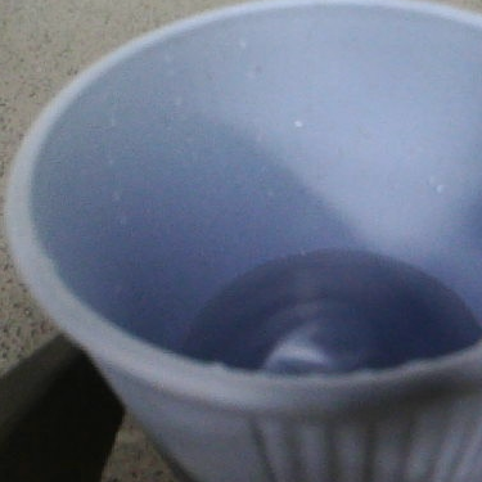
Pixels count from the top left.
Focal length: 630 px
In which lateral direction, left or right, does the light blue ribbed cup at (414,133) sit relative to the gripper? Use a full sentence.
To grasp the light blue ribbed cup at (414,133), the jaws have to slide right.
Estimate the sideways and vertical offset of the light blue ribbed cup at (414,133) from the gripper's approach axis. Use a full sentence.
Aligning the claw with the light blue ribbed cup at (414,133) in gripper coordinates takes 16 mm right and 35 mm up.
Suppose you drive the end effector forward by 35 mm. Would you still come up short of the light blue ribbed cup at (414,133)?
No.
